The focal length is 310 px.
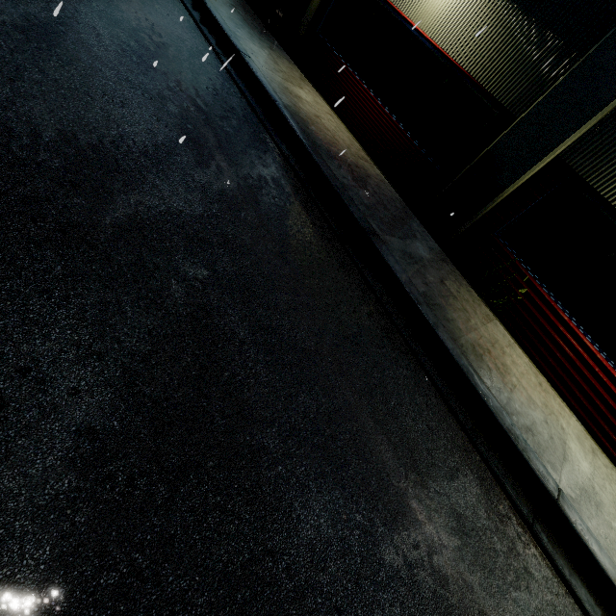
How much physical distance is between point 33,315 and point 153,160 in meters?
2.14

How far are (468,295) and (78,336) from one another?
615 centimetres

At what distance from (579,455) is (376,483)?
421cm

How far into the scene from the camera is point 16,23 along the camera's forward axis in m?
3.20

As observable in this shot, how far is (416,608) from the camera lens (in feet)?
6.95

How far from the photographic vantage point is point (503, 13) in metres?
6.08

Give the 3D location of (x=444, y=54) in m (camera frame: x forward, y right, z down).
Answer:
(6.87, 3.04, -5.66)

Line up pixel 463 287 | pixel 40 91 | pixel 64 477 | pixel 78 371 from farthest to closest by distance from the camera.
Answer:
pixel 463 287 > pixel 40 91 > pixel 78 371 > pixel 64 477

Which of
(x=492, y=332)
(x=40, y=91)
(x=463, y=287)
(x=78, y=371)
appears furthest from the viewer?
(x=463, y=287)

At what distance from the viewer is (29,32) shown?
323cm

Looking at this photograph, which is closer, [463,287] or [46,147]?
[46,147]

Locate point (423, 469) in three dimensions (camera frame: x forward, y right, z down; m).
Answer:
(2.93, 1.09, 1.53)

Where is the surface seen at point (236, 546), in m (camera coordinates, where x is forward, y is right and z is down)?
(1.72, -0.40, 1.33)

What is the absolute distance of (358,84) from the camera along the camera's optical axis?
837 centimetres

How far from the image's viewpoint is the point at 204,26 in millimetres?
6680

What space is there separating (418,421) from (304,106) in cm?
695

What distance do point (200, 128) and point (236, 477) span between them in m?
4.28

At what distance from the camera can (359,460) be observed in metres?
2.55

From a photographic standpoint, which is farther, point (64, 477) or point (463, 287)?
point (463, 287)

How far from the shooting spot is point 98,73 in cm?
353

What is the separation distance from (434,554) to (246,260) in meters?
3.04

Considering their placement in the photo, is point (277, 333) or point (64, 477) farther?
point (277, 333)

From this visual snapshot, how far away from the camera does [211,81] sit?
5.34 metres
